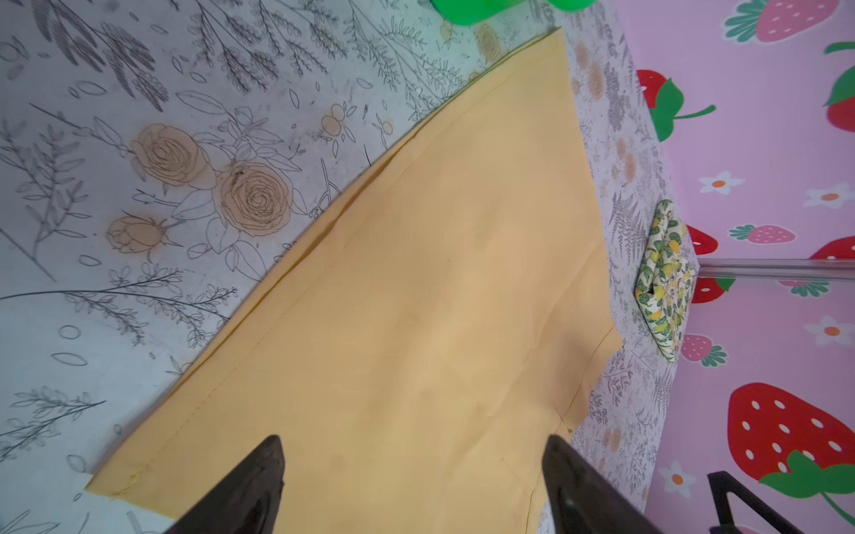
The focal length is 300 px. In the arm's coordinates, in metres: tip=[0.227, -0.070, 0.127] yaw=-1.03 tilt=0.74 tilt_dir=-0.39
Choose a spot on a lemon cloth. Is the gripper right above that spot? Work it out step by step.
Lemon cloth: at (420, 343)
Where the gripper would land: (308, 354)
Error right in the image ≈ 0.084 m
Error up in the image ≈ -0.007 m, after correcting for the viewing angle (in raw pixels, the point is above the landing spot)
Image right, in the arm's axes = (cos(yaw), sin(yaw)) = (cos(-1.03), sin(-1.03)) = (0.515, -0.857)
Image up, in the arm's axes = (-sin(yaw), cos(yaw)) = (0.857, 0.515)
Move = error right × image right + error up × image up = 0.084 × (0.515, -0.857) + (-0.007) × (0.857, 0.515) = (0.037, -0.076) m
Target = tip + move = (0.227, -0.070) + (0.037, -0.076) = (0.264, -0.146) m
Distance to move = √(0.037² + (-0.076)²) = 0.085 m
Lined up (within 0.02 m)? 0.085 ≥ 0.02, so no
